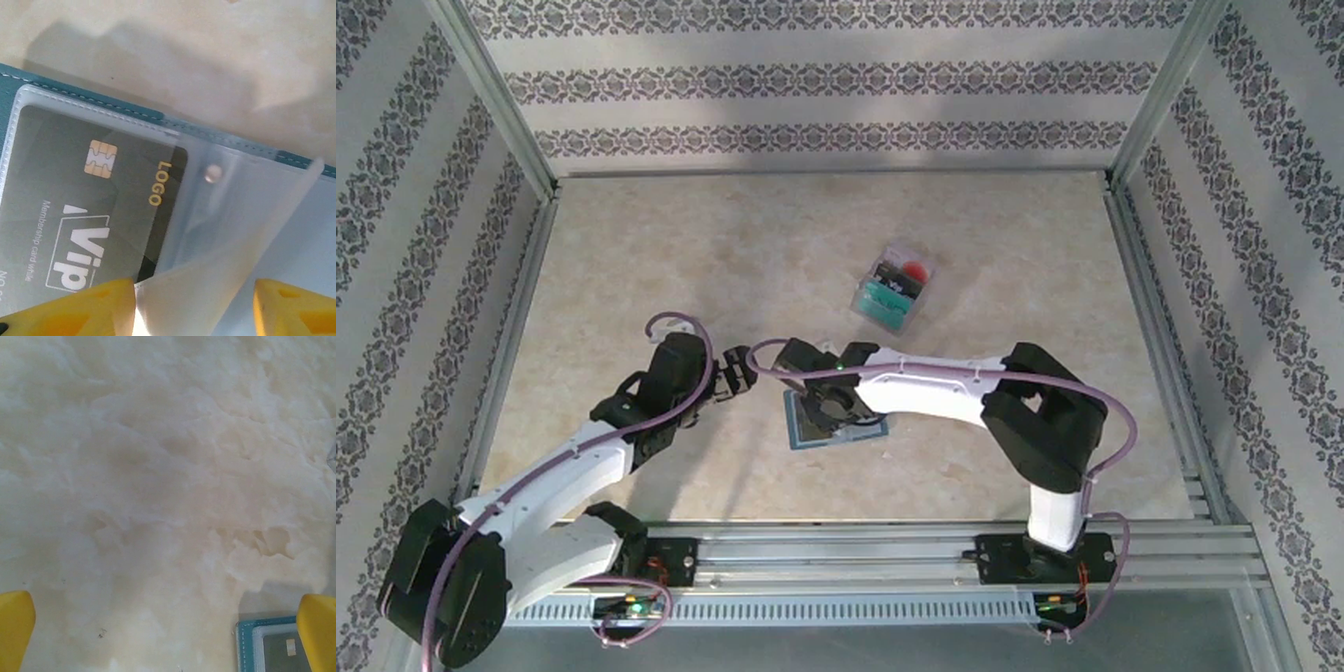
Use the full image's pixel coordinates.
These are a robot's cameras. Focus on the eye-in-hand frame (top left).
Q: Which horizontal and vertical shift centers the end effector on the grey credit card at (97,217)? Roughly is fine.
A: The sideways and vertical offset from the gripper's axis to the grey credit card at (97,217) is 33 millimetres left and 19 millimetres up.
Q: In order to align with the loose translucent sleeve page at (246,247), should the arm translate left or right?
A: In this image, the loose translucent sleeve page at (246,247) sits on the gripper's right.
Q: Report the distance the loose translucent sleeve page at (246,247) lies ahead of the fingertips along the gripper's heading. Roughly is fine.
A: Ignoring sideways offset, the loose translucent sleeve page at (246,247) is ahead of the fingertips along the gripper's pointing direction by 17 millimetres.
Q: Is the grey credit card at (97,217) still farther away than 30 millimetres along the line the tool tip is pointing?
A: no
